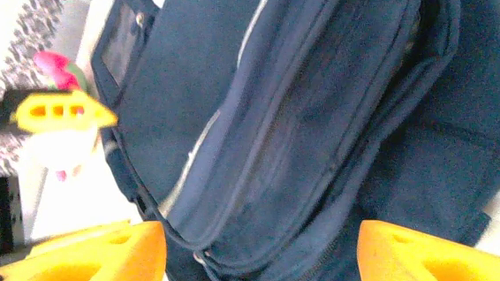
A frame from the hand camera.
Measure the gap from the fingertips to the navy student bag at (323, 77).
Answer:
~4.2 inches.
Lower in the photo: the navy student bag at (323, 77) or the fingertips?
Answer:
The fingertips.
